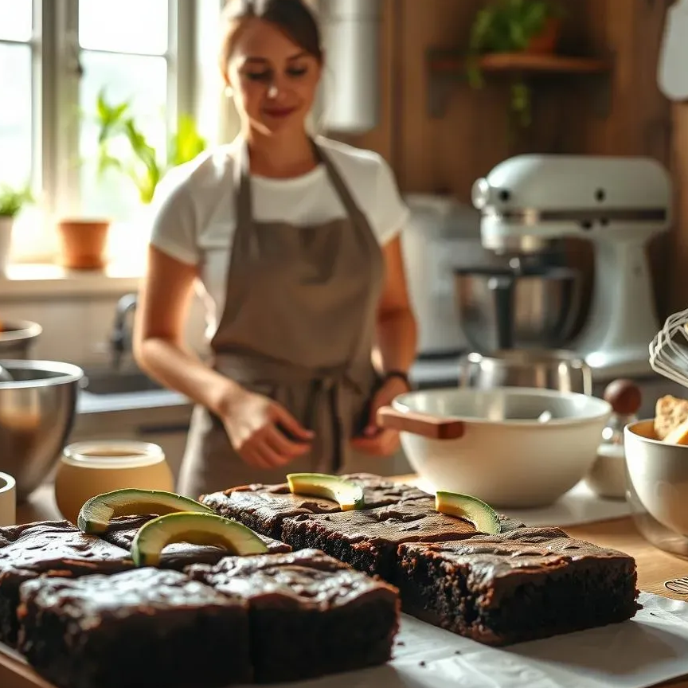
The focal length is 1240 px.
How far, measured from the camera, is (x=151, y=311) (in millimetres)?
1848

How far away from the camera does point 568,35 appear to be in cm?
347

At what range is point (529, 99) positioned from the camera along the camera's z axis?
142 inches

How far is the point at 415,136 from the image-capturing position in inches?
133

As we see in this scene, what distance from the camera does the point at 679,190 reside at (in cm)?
319

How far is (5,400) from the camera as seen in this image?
1308 millimetres

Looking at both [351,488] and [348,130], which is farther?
[348,130]

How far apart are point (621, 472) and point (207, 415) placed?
0.70 meters

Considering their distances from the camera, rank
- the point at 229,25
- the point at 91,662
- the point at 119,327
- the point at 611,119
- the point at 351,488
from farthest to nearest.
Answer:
the point at 611,119, the point at 119,327, the point at 229,25, the point at 351,488, the point at 91,662

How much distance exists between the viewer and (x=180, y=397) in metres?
2.50

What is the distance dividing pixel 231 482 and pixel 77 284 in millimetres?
1189

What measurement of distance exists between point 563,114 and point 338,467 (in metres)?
1.98

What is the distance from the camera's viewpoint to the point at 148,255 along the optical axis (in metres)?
1.86

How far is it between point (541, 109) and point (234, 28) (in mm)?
1950

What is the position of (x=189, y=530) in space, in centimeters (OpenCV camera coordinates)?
(-11, 14, 92)

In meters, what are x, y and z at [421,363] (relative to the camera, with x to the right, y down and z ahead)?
(0.19, 0.05, 3.07)

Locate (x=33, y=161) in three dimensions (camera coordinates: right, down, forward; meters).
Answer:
(-0.76, -0.45, 3.03)

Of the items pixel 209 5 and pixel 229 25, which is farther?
pixel 209 5

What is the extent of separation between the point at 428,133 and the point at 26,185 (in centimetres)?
112

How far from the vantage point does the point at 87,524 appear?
96 cm

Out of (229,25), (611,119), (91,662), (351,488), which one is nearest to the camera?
(91,662)

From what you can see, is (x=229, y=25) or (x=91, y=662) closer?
(x=91, y=662)

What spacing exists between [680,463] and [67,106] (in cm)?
226
